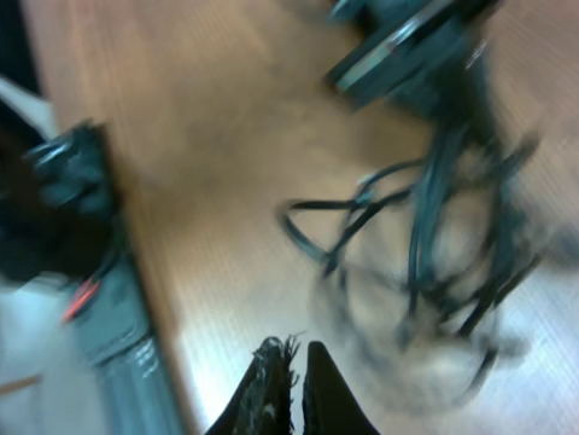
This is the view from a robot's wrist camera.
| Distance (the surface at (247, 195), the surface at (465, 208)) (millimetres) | 187 |
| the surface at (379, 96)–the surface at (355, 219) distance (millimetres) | 132 |
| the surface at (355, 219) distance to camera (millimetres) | 326 |
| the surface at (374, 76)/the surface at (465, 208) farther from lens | surface at (465, 208) |
